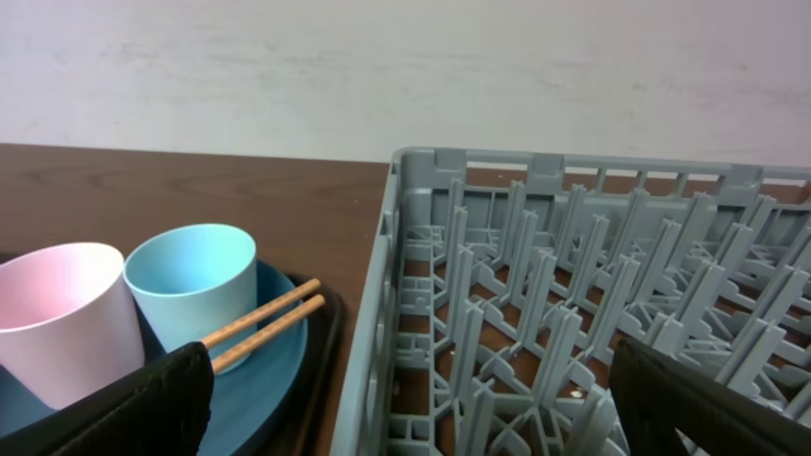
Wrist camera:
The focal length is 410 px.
Operator: Left/right offset of the blue plate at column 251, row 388 with respect to the end effector? (in m)
Robot: Probably 0.102 m left.
Operator: Need the left-right offset of the pink cup wrt the fingertips. (in m)
Robot: It comes to 0.180 m left.
Operator: Looking through the gripper camera, what's the vertical distance between the gripper's aim line and the blue plate? (in m)
Robot: Should be 0.142 m down.
Operator: 0.2 m forward along the gripper axis — would that still leave it short of the pink cup? Yes or no?
Robot: No
